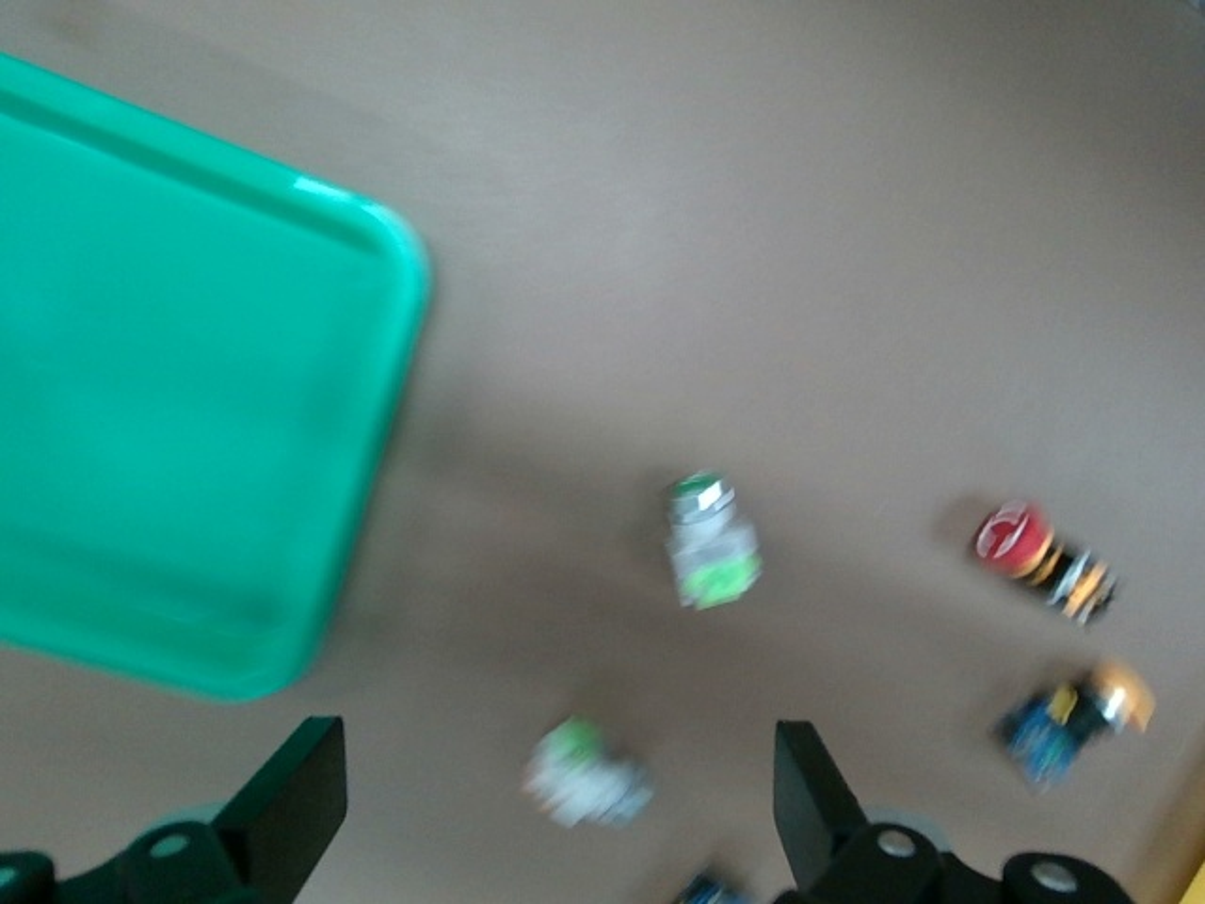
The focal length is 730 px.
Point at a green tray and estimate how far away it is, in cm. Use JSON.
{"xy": [211, 309], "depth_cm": 36.2}
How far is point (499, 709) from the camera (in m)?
0.432
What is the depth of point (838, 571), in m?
0.430
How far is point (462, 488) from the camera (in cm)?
39.9
